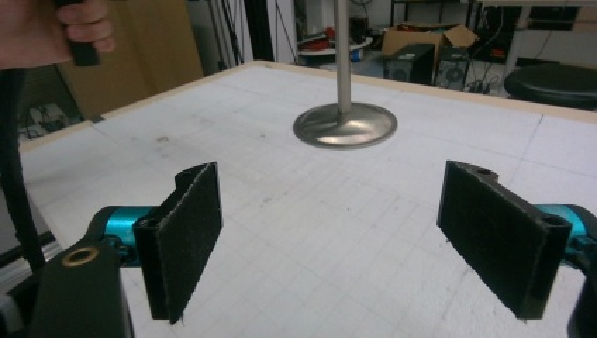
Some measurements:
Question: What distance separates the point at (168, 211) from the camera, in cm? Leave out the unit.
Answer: 7.1

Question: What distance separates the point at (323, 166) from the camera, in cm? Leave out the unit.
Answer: 35.8

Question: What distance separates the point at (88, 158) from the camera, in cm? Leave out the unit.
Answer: 43.7

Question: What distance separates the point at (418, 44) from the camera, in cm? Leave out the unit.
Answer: 192.6

